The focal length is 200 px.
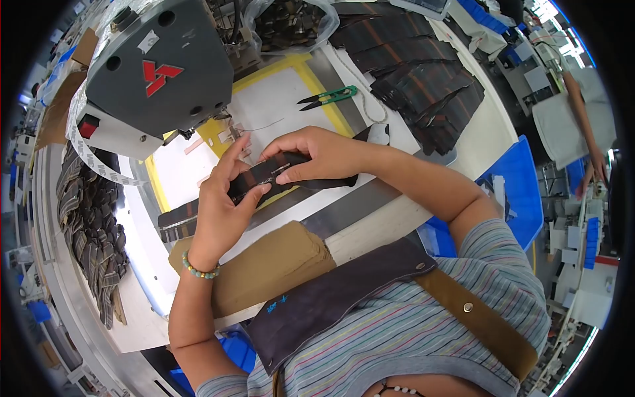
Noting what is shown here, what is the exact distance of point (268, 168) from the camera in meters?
0.252

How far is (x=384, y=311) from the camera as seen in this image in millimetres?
184

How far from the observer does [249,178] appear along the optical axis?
249 mm

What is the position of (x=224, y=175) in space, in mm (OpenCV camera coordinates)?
(-100, -34, 210)

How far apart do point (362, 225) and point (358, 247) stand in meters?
0.037

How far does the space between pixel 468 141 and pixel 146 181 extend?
67.4cm

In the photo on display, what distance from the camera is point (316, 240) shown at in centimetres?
30.9

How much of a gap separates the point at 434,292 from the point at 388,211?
176 mm

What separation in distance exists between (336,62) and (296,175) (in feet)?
0.824

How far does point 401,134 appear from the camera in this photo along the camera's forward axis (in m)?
0.317

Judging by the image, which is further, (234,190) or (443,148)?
(443,148)

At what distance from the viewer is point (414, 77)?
0.275 meters

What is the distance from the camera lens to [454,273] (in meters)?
0.190

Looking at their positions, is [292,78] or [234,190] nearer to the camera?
[234,190]

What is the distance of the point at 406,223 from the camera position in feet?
1.092

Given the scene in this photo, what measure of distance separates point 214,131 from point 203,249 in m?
0.175

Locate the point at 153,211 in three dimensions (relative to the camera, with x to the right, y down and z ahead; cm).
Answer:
(-29.9, 0.9, 29.2)

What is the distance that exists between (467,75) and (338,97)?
0.365 m

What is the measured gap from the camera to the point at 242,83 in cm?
30.0

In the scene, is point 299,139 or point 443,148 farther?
point 443,148

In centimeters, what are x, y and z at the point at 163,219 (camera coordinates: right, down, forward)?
(-27.2, 2.3, 29.5)
